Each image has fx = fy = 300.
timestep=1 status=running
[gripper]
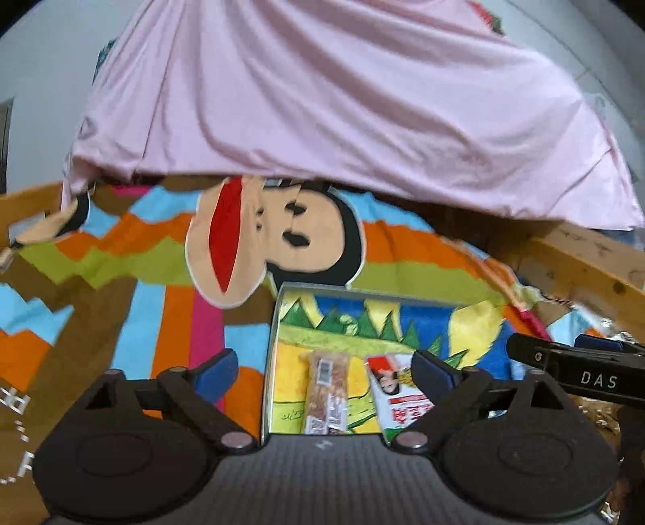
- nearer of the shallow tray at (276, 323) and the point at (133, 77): shallow tray at (276, 323)
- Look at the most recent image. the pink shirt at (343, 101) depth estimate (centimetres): 56.2
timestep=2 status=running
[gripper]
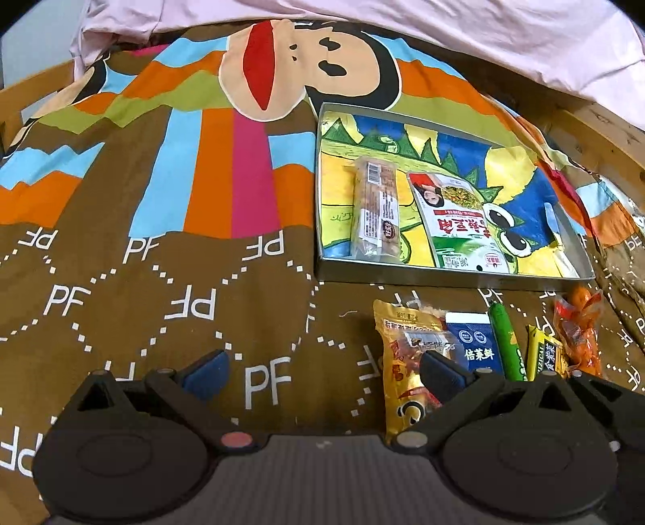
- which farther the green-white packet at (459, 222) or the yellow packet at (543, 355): green-white packet
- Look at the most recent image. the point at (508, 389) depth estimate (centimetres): 7.9
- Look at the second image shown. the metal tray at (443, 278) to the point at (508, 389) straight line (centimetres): 18.2
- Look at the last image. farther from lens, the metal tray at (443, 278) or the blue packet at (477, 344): metal tray
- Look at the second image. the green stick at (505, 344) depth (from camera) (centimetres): 20.0
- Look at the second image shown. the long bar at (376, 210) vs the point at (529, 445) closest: point at (529, 445)
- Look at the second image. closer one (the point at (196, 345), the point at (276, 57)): point at (196, 345)
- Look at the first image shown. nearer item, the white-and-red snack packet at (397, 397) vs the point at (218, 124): white-and-red snack packet at (397, 397)
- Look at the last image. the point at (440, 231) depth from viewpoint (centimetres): 29.6
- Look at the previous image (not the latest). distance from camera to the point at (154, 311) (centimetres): 31.5
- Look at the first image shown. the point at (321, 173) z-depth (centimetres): 56.1
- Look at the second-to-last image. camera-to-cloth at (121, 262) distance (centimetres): 34.4
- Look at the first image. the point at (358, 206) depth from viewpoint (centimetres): 55.3
